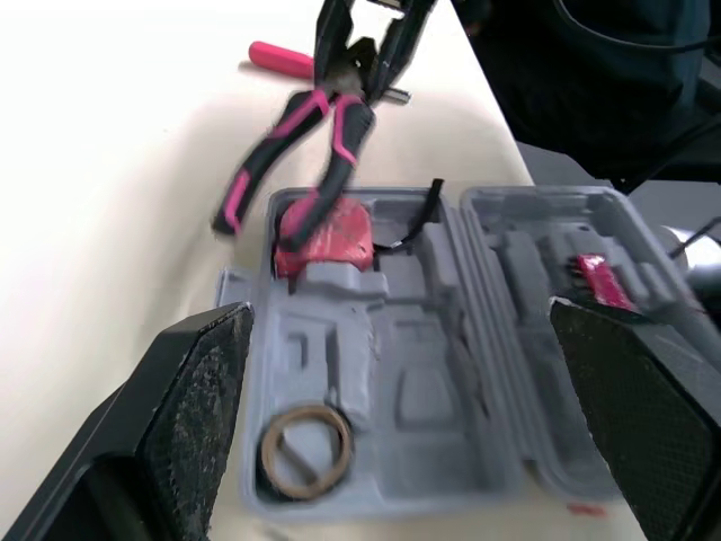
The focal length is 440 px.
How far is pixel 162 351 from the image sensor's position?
0.07 meters

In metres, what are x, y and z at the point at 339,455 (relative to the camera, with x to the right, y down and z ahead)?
(-0.011, 0.081, 0.193)

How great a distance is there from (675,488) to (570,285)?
20.8 centimetres

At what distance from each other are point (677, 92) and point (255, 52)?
2.330 feet

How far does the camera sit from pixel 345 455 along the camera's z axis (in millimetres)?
189

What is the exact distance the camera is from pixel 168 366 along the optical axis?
0.218 feet

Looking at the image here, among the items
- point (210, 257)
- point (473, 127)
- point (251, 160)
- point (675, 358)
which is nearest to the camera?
point (675, 358)

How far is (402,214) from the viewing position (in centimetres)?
29.4

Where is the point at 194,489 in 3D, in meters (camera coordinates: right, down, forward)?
(-0.026, 0.034, 0.068)

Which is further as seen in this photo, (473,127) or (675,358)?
(473,127)

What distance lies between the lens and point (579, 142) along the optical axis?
0.84m

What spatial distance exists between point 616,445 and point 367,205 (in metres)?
0.23

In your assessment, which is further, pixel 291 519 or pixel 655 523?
pixel 291 519

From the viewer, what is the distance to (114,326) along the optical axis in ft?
0.80

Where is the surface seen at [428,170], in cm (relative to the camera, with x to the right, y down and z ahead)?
(4.8, -7.4, 33.7)

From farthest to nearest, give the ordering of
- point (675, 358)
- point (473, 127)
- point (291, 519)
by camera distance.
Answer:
point (473, 127)
point (291, 519)
point (675, 358)

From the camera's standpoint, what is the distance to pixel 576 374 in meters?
0.09

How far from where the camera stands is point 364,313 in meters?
0.24

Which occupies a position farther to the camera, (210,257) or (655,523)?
(210,257)

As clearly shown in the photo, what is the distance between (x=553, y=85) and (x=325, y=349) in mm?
771

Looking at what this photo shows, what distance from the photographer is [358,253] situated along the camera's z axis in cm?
25.9

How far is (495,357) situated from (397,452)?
67 mm

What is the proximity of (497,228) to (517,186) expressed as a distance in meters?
0.04
